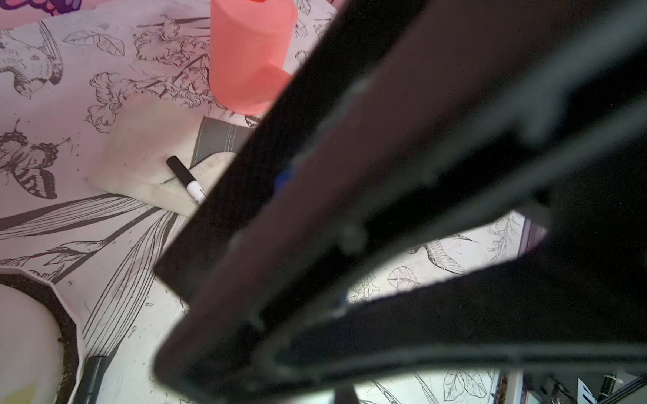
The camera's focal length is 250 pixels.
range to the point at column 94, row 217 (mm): 225
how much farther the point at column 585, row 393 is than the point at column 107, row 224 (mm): 144
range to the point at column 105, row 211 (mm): 231
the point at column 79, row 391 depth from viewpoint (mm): 172
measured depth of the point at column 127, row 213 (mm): 239
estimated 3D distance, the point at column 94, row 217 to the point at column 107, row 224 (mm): 14
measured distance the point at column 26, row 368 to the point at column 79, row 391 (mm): 54
